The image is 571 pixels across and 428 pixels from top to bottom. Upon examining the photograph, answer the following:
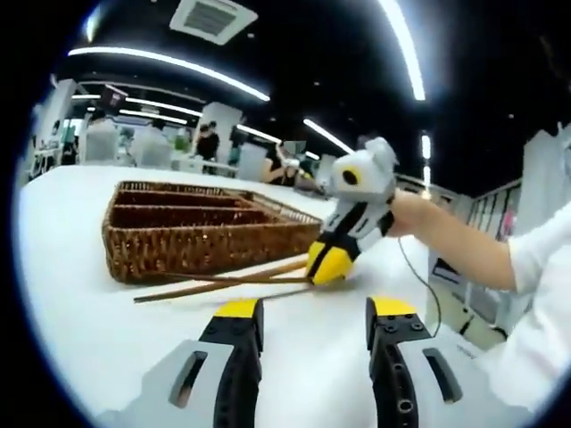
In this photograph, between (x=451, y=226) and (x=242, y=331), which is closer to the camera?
(x=242, y=331)

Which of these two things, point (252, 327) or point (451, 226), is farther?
point (451, 226)

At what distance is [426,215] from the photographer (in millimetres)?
245

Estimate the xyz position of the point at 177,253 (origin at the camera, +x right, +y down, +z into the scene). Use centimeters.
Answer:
(-12.4, 3.3, 15.1)

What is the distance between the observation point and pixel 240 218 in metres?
0.30

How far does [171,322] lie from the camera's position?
0.323ft

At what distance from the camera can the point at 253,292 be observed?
0.17 m

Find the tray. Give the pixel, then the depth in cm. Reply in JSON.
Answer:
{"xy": [196, 241], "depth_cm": 16.5}

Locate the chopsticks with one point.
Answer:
(223,283)

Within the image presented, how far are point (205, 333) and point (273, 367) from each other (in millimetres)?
57

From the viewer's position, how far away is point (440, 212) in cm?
24.2

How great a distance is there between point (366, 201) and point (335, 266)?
0.311ft

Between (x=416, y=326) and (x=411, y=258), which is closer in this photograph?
(x=416, y=326)

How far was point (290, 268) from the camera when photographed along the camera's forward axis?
24.4 cm

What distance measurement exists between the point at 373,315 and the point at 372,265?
0.838 ft

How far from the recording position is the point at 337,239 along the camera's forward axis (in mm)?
222

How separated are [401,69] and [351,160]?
97.27 inches

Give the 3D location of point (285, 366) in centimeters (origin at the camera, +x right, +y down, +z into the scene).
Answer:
(-1.4, 9.7, 9.8)

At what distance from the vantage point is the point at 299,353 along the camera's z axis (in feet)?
0.37
